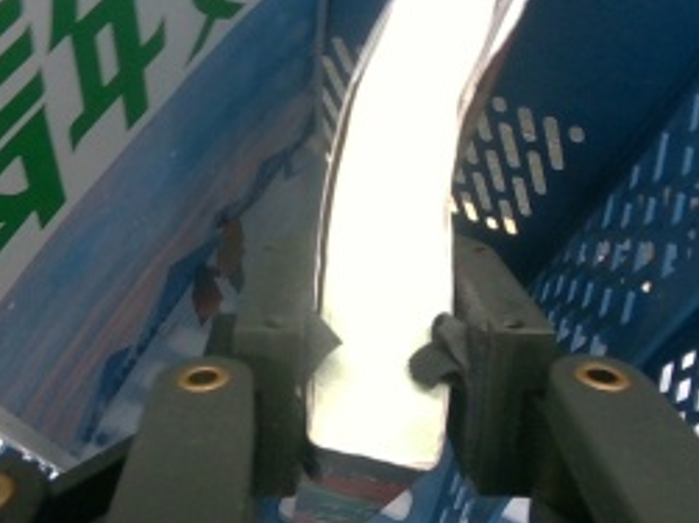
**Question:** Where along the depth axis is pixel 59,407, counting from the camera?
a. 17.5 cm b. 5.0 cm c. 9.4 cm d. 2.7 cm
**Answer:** a. 17.5 cm

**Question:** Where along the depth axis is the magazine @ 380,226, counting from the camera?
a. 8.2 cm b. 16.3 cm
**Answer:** a. 8.2 cm

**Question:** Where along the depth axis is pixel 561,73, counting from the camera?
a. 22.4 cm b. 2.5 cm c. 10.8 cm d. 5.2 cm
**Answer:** a. 22.4 cm

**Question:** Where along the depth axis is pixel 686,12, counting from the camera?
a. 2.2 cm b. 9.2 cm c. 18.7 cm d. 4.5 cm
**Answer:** c. 18.7 cm

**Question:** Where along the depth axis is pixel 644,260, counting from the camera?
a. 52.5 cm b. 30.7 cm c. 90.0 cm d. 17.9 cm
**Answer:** d. 17.9 cm

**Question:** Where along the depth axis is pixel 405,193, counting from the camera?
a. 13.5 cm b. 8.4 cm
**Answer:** b. 8.4 cm

